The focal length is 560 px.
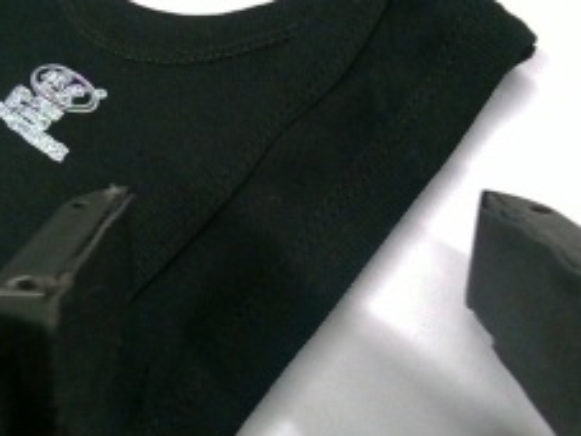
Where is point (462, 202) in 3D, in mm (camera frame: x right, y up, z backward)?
(36, 3, -121)

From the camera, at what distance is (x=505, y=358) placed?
94 mm

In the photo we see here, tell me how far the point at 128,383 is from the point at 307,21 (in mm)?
96

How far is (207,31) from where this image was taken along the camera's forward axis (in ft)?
0.473

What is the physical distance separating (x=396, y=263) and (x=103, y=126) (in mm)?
80

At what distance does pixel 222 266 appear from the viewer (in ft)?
0.391

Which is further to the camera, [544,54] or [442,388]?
[544,54]

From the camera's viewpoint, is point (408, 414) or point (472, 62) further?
point (472, 62)

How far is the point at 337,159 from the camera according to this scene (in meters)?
0.125

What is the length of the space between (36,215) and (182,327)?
47 millimetres

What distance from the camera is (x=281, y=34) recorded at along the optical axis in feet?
0.458

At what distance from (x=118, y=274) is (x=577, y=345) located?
0.208ft

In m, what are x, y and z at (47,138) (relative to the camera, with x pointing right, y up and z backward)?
(-0.063, 0.021, -0.139)

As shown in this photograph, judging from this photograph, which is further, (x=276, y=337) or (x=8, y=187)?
(x=8, y=187)

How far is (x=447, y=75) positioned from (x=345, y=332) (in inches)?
2.46

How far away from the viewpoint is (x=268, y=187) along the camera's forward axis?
0.124 meters

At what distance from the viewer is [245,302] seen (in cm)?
11.5

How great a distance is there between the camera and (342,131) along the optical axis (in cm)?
12.7

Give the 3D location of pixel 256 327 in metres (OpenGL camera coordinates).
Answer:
(-0.007, -0.022, -0.113)

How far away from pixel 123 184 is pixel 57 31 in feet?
0.191

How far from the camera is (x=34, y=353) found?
0.062m
